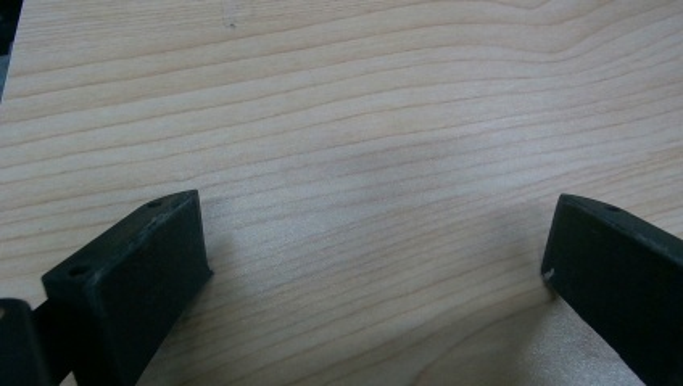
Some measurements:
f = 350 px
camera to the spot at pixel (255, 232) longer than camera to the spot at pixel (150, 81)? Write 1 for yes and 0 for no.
0
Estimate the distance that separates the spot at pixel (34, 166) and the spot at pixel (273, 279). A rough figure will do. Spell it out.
Eighty-five millimetres.
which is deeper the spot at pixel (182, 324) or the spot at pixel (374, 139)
The spot at pixel (374, 139).
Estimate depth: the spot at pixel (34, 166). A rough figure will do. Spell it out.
One hundred nine millimetres.
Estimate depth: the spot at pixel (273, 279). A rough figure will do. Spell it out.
Ninety-five millimetres.
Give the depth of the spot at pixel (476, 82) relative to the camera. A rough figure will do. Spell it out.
One hundred twenty-four millimetres.
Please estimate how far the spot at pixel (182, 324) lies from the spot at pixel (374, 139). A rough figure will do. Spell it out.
Seventy-seven millimetres.
